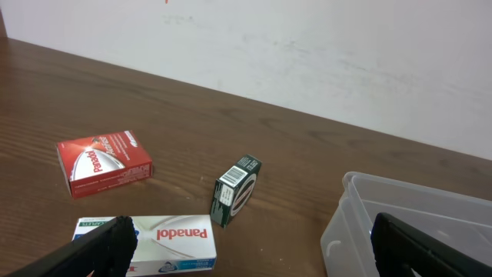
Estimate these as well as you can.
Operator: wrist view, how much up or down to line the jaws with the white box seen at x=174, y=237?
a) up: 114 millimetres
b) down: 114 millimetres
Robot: b
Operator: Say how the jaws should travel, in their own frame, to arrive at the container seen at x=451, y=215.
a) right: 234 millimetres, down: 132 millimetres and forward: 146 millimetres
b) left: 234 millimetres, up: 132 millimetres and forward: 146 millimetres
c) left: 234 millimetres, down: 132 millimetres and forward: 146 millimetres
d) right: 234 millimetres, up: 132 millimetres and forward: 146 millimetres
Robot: a
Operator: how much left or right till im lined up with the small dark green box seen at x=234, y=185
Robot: Left: 13 millimetres.
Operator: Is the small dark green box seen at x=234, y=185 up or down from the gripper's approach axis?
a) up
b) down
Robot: b
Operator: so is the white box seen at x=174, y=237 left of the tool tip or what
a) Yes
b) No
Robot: a
